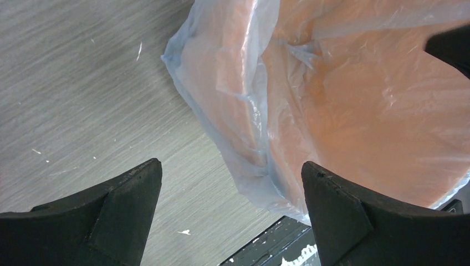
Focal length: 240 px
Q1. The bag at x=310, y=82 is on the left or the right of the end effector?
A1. right

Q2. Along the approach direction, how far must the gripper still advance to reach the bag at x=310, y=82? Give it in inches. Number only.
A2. 8.6

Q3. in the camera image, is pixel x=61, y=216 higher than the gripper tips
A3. no

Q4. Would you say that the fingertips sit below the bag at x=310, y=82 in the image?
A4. yes

